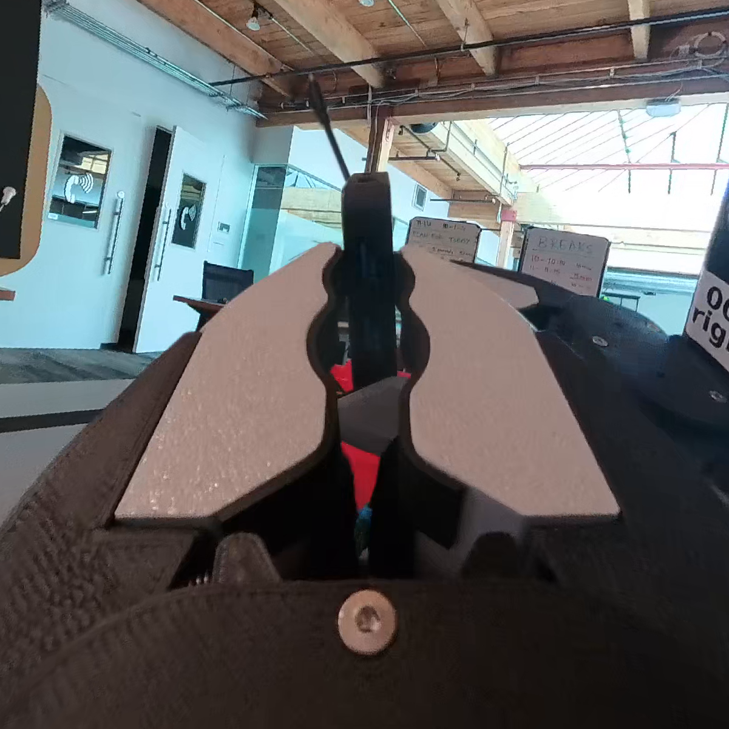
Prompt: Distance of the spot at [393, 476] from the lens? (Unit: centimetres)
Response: ~11.9 cm.

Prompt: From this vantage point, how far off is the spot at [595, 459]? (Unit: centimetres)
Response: ~7.2 cm.

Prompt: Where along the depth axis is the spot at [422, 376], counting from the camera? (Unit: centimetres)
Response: ~8.5 cm.

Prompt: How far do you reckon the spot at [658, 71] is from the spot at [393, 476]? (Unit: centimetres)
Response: ~472.7 cm.

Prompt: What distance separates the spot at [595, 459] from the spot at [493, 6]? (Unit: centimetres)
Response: ~467.7 cm.

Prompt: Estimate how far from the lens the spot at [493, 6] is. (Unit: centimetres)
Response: ~356.0 cm.

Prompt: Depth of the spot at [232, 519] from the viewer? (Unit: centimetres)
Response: ~6.7 cm.

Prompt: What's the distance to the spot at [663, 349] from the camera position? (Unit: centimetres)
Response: ~19.1 cm.

